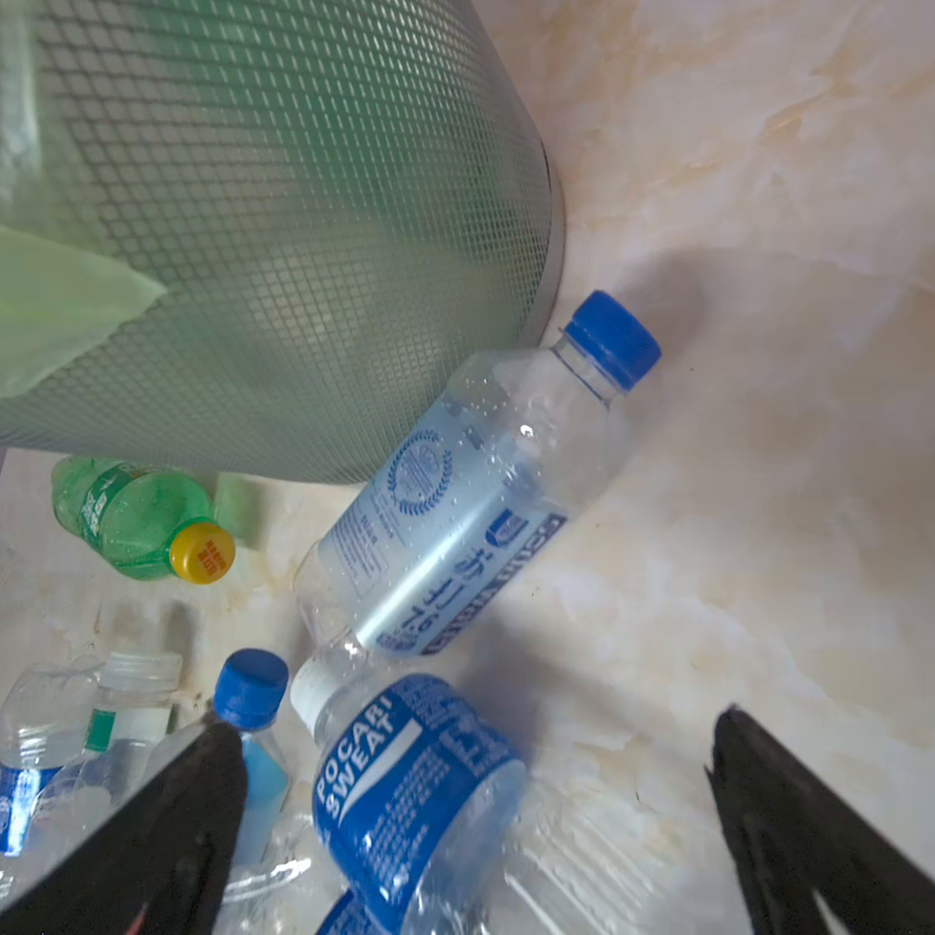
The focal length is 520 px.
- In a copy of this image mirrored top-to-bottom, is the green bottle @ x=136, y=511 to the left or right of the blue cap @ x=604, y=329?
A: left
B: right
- A
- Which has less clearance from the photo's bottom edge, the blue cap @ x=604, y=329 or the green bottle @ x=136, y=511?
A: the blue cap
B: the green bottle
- B
